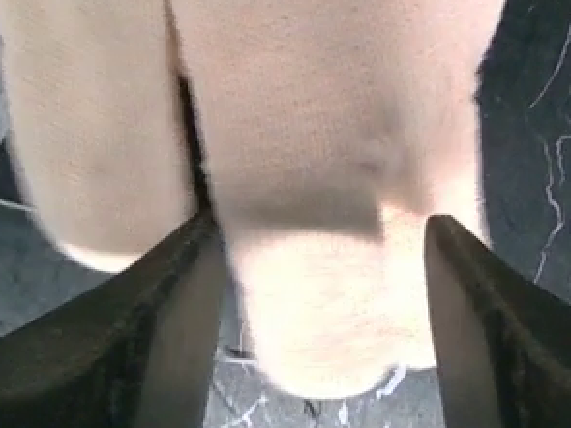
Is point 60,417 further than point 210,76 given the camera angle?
No

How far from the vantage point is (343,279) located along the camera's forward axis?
0.154 meters

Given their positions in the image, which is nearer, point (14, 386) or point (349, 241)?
point (14, 386)

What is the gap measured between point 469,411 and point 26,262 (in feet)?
0.301

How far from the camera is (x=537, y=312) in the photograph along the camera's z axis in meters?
0.094

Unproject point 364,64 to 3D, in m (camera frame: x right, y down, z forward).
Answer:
(0.013, -0.025, 0.125)

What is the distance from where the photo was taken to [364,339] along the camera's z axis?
0.167 metres

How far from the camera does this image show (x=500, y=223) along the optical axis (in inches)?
6.86

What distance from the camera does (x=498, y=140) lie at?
0.546 ft

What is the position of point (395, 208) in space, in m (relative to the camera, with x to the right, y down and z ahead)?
(0.021, -0.001, 0.146)

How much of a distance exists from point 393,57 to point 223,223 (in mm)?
46

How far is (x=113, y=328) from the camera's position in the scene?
0.297ft

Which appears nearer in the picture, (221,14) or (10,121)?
(221,14)

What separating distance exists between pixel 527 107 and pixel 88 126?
0.094 meters

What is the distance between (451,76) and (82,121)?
0.065 m

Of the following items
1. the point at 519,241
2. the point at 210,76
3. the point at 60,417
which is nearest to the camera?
the point at 60,417

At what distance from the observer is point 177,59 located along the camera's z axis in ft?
0.417

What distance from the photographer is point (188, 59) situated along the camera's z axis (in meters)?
0.126

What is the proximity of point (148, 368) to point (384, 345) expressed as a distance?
0.086 m

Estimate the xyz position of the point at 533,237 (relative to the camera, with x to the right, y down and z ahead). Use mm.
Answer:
(59, 5, 177)

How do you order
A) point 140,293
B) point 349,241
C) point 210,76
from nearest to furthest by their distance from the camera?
1. point 140,293
2. point 210,76
3. point 349,241

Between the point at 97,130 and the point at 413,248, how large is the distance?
0.218 feet

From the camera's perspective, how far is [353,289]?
156mm
